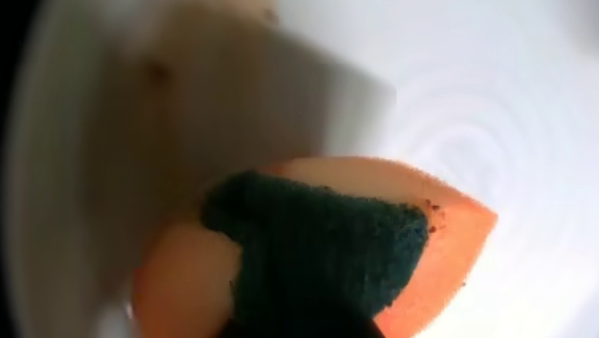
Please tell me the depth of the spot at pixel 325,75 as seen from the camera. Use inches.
around 4.2 inches

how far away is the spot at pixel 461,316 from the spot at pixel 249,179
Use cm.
around 7.5 centimeters

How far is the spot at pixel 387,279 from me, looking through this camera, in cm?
around 8.8 centimeters

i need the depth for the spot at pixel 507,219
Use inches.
around 5.3 inches

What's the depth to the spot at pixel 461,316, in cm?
around 13.6 centimeters

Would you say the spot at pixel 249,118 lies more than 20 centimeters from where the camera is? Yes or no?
no

